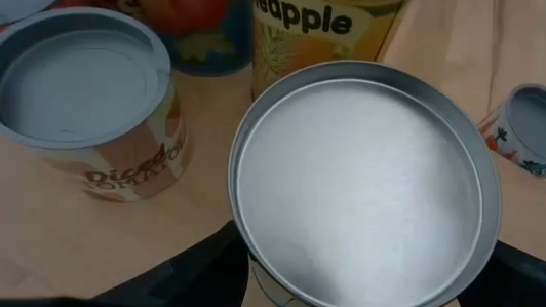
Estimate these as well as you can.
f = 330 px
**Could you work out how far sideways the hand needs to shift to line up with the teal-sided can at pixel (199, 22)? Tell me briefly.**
Just about 2.8 inches left.

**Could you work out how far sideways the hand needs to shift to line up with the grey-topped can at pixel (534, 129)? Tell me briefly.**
Just about 5.3 inches right.

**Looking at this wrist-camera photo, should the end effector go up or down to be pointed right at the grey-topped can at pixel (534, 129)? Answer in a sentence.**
Nudge it up.

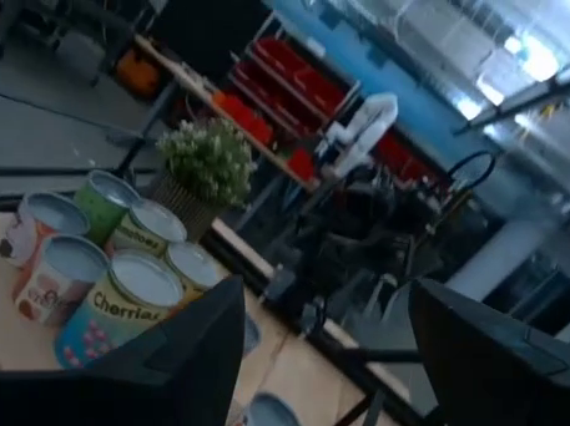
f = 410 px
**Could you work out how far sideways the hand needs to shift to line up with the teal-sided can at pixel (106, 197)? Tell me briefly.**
Just about 8.6 inches left.

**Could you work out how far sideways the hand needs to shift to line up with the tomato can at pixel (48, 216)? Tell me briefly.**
Just about 10.1 inches left.

